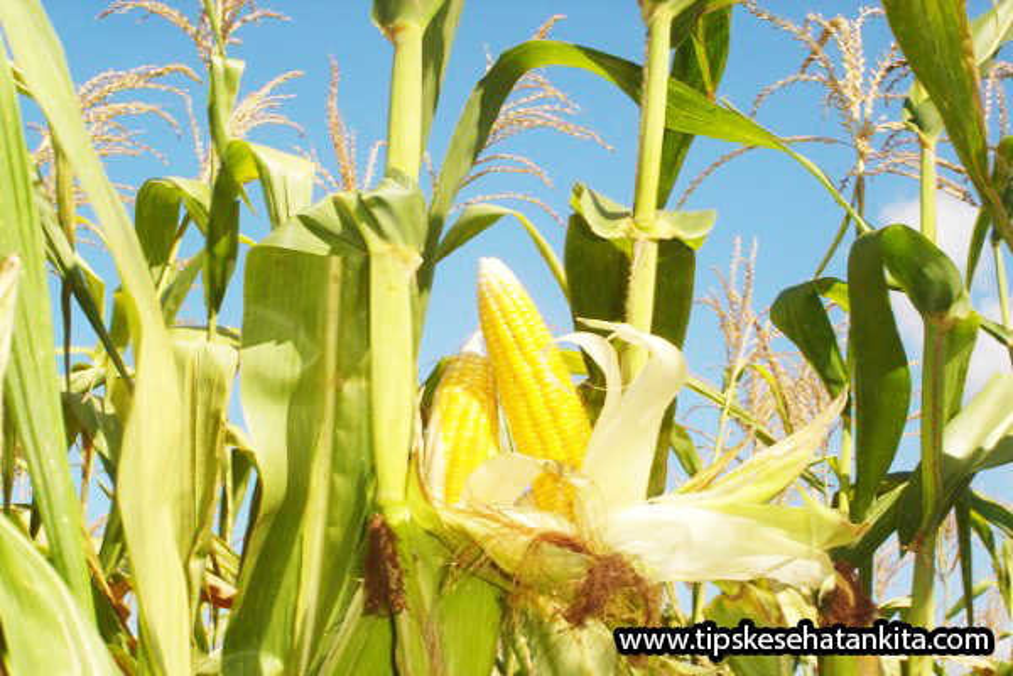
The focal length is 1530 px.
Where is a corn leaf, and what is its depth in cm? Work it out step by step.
Pixel: (301, 447)
Endpoints: (291, 670), (331, 207)
Size in the image = √((331 − 291)² + (670 − 207)²) = 465 px
Physical size ≈ 30.6 cm
Distance = focal length × physical size / size in the image = 1530 × 30.6 / 465 = 100.7 cm
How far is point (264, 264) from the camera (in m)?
1.015
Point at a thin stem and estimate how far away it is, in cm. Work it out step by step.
Pixel: (647, 183)
Endpoints: (630, 379), (660, 10)
Size in the image = √((660 − 630)² + (379 − 10)²) = 370 px
Physical size ≈ 25.9 cm
Distance = focal length × physical size / size in the image = 1530 × 25.9 / 370 = 107.1 cm
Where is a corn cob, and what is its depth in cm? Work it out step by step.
Pixel: (532, 381)
Endpoints: (492, 259), (569, 509)
Size in the image = √((569 − 492)² + (509 − 259)²) = 262 px
Physical size ≈ 18.2 cm
Distance = focal length × physical size / size in the image = 1530 × 18.2 / 262 = 106.3 cm
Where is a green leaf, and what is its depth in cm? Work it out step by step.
Pixel: (618, 75)
Endpoints: (453, 139), (807, 159)
Size in the image = √((807 − 453)² + (159 − 139)²) = 355 px
Physical size ≈ 27.5 cm
Distance = focal length × physical size / size in the image = 1530 × 27.5 / 355 = 118.5 cm
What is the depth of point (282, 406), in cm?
101.3
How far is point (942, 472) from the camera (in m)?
1.232
